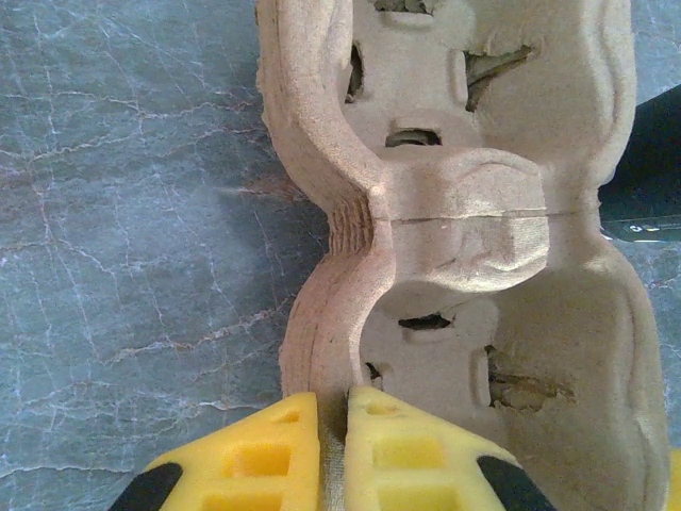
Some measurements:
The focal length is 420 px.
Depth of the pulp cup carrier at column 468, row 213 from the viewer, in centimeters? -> 10.5
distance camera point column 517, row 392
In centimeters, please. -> 14.4
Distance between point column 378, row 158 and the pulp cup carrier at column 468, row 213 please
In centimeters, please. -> 2.7
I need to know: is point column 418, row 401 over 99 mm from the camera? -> Yes.
